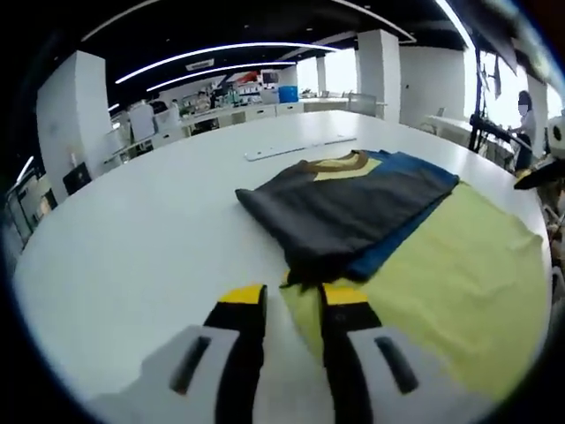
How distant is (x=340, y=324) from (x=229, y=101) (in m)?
5.94

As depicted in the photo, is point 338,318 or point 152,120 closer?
point 338,318

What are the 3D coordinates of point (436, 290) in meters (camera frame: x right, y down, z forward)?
(0.118, 0.065, 0.106)

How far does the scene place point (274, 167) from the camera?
32.5cm

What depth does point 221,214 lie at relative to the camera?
0.727ft

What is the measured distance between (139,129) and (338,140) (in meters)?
2.25

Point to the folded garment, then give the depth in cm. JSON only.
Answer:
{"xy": [353, 208], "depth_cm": 19.7}

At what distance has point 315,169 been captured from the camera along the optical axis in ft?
0.94

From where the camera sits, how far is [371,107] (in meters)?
2.24

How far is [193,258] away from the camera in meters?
0.16

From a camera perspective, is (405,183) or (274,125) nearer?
(405,183)

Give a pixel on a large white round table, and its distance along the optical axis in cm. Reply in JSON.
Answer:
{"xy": [132, 238], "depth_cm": 19.1}

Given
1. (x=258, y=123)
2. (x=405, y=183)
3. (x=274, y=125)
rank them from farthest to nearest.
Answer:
(x=258, y=123) → (x=274, y=125) → (x=405, y=183)

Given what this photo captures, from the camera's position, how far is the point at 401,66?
9.684ft

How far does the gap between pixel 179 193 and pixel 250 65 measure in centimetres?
674.8

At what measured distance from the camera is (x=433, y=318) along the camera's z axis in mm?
88

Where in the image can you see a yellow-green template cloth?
(460, 283)

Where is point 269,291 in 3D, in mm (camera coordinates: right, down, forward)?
(-16, 63, 132)

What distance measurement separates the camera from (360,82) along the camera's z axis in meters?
3.33

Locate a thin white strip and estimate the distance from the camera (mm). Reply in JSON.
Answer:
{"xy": [300, 147], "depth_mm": 408}

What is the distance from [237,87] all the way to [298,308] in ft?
20.41
